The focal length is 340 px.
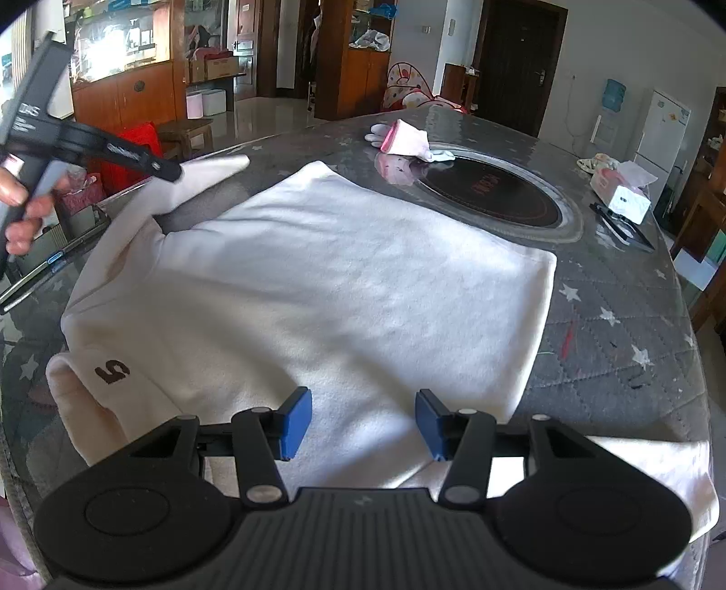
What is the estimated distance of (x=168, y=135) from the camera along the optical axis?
4.990 feet

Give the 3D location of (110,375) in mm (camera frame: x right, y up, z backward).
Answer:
(-131, -32, -137)

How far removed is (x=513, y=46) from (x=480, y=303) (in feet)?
15.323

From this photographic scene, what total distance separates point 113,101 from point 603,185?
2.211 meters

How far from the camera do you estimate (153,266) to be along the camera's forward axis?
0.727 feet

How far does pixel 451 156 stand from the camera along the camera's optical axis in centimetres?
48.8

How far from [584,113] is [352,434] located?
449.6cm

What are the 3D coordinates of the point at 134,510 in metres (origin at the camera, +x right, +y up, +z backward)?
(-0.041, -0.035, -0.042)

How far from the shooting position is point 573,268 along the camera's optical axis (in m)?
0.303

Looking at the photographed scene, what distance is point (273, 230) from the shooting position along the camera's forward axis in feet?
0.888

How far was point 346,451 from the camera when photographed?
15.1 centimetres

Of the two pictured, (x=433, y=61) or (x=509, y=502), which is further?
(x=433, y=61)

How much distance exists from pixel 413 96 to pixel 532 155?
289.7 centimetres

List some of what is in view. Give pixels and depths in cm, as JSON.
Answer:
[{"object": "grey star-patterned bench", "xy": [612, 327], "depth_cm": 24.4}, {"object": "tissue box", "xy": [622, 194], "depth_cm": 43.7}, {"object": "dark round inset", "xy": [490, 191], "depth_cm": 42.4}, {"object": "sleeve", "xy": [204, 177], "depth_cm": 30.7}, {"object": "sweatshirt", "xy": [340, 282], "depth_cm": 23.6}, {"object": "pink-and-white cloth", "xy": [408, 138], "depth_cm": 44.8}]

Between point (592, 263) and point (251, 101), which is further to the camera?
point (251, 101)

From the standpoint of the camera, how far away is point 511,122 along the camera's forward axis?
3571 mm

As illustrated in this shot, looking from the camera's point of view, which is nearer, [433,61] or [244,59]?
[433,61]

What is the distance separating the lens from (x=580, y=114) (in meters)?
2.883
